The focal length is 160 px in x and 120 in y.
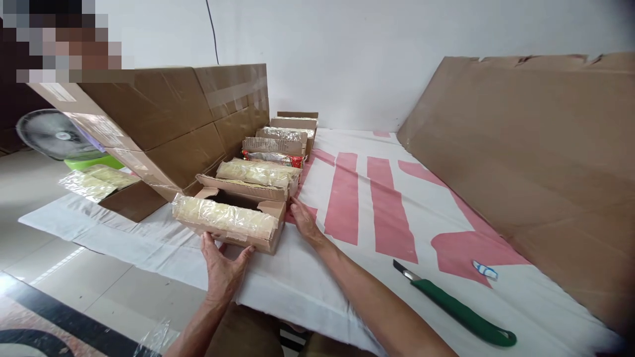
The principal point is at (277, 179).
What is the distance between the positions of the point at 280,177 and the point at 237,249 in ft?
0.845

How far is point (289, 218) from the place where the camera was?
449 mm

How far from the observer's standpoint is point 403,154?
0.720 metres

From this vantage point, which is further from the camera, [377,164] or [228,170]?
[377,164]

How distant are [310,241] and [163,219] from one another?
0.435 meters

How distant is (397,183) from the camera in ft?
1.830

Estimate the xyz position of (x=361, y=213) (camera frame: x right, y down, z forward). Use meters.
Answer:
(0.250, 0.133, 0.465)

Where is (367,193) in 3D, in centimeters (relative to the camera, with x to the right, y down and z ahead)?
(30.5, 6.2, 53.0)

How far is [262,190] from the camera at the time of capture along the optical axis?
0.321 metres

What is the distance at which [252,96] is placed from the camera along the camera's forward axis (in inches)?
22.04

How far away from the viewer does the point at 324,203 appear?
1.646ft

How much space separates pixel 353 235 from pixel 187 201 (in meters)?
0.416

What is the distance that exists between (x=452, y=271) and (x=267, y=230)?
424 millimetres

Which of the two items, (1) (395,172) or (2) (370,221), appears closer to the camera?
(2) (370,221)

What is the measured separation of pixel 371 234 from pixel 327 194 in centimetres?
19.0

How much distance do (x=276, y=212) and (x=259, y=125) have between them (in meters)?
0.556

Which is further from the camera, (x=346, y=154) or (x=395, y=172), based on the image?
(x=346, y=154)

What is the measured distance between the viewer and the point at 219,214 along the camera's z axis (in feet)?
0.972

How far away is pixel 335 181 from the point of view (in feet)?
1.928

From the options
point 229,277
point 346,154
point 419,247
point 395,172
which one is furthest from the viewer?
point 346,154

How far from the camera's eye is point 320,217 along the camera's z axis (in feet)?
1.497

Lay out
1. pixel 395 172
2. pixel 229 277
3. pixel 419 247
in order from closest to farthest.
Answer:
1. pixel 229 277
2. pixel 419 247
3. pixel 395 172

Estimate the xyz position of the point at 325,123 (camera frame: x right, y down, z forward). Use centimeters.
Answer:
(30.5, -47.4, 100.1)
